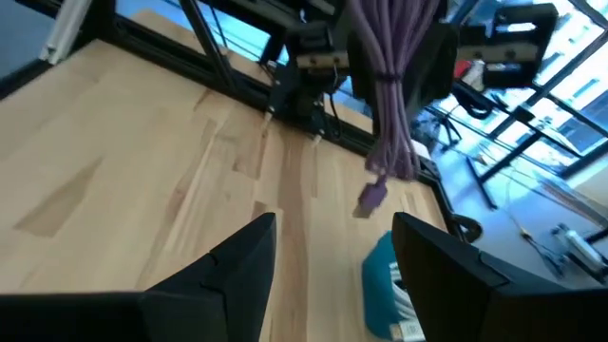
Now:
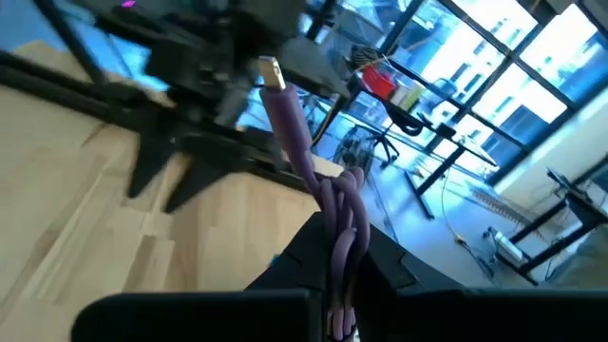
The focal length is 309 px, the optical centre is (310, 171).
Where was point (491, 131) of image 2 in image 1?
[567, 118]
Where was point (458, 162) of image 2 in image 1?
[526, 152]
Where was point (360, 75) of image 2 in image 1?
hidden
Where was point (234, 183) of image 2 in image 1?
[327, 156]
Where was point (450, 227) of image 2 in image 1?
[515, 220]
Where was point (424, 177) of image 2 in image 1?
[487, 164]
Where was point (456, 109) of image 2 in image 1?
[532, 92]
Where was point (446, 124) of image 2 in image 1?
[522, 107]
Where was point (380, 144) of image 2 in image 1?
[442, 127]
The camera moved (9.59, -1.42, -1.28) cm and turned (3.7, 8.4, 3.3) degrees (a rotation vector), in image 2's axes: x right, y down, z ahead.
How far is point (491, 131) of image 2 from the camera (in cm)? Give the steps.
Same point in image 1: (567, 118)
Lens distortion: small
With the camera's turn undone = (567, 118) rotated by (-3.7, -8.4, -3.3) degrees = (494, 131)
Disparity in x = 494 - 491 = 3 px, too small to triangulate
Depth ≈ 443.3 cm
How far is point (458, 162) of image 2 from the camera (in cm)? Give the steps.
Same point in image 1: (526, 152)
Lens distortion: small
With the camera's turn undone = (526, 152) rotated by (-3.7, -8.4, -3.3) degrees = (463, 163)
Disparity in x = 463 - 458 = 5 px, too small to triangulate
Depth ≈ 458.2 cm
